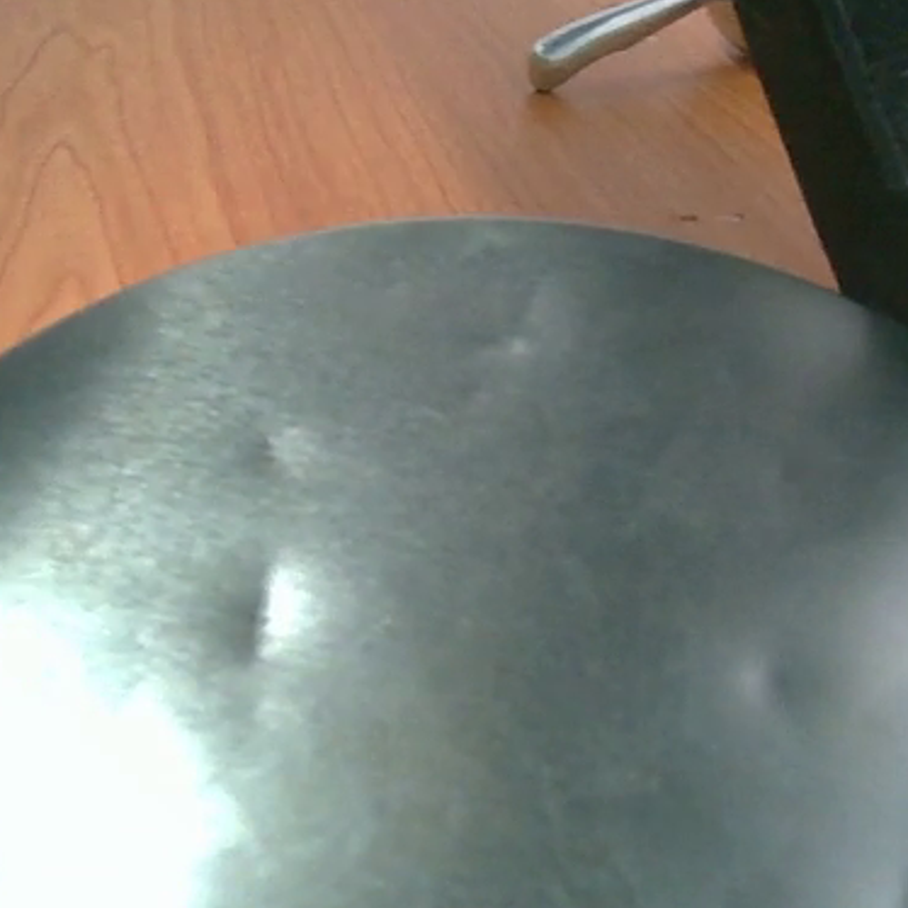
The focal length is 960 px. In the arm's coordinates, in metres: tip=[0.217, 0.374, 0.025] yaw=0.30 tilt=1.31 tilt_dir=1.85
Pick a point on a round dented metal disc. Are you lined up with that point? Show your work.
Round dented metal disc: pixel (494, 642)
Going straight down, the gripper lands at: (519, 818)
Gap right in the picture ≈ -0.004 m
Gap up in the picture ≈ -0.021 m (measured parallel to the ground, though from here the point appears above the landing spot)
Picture right, in the arm's axes = (cos(yaw), sin(yaw)) = (cos(0.30), sin(0.30)) = (0.955, 0.296)
Picture up, in the arm's axes = (-sin(yaw), cos(yaw)) = (-0.296, 0.955)
Move = gap right × picture right + gap up × picture up = -0.004 × (0.955, 0.296) + (-0.021) × (-0.296, 0.955) = (0.002, -0.021) m
Target = tip + move = (0.217, 0.374) + (0.002, -0.021) = (0.219, 0.353) m
Length of the move = √(0.002² + (-0.021)²) = 0.021 m
Lined up (within 0.02 m)? 0.021 ≥ 0.02, so no
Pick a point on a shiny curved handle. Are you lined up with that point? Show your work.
Shiny curved handle: pixel (617, 27)
Going straight down, the gripper lands at: (519, 818)
Gap right in the picture ≈ 0.026 m
Gap up in the picture ≈ 0.246 m
Picture right, in the arm's axes = (cos(yaw), sin(yaw)) = (cos(0.30), sin(0.30)) = (0.955, 0.296)
Picture up, in the arm's axes = (-sin(yaw), cos(yaw)) = (-0.296, 0.955)
Move = gap right × picture right + gap up × picture up = 0.026 × (0.955, 0.296) + 0.246 × (-0.296, 0.955) = (-0.048, 0.243) m
Target = tip + move = (0.217, 0.374) + (-0.048, 0.243) = (0.169, 0.617) m
Length of the move = √((-0.048)² + 0.243²) = 0.248 m
Lined up (within 0.02 m)? 0.248 ≥ 0.02, so no
